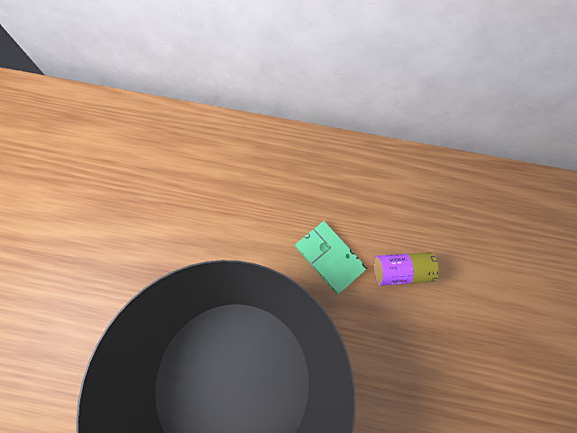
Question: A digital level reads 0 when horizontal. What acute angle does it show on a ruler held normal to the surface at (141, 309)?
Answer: 12 deg

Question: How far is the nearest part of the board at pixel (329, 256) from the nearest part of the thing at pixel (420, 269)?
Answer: 0.9 cm

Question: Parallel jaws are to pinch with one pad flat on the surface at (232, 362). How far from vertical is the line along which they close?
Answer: 0 deg

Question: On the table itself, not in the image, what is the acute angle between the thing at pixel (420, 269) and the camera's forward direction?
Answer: 81 deg

